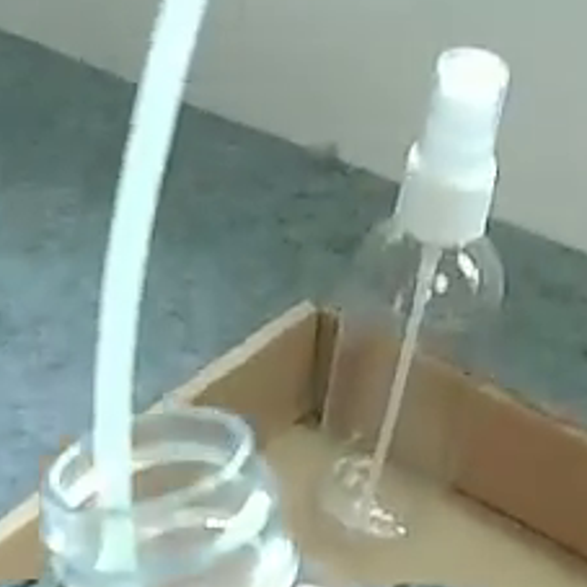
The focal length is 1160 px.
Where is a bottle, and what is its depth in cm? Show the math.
Pixel: (420, 296)
Opposite edges: (352, 273), (496, 314)
Apparent span = sqrt((496 - 352)^2 + (314 - 273)^2) = 150 px
True span: about 4.0 cm
Distance = focal length * true span / apparent span = 1160 * 4.0 / 150 = 30.9 cm
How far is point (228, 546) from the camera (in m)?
0.103
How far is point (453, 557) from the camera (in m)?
0.348
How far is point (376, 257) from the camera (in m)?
0.306
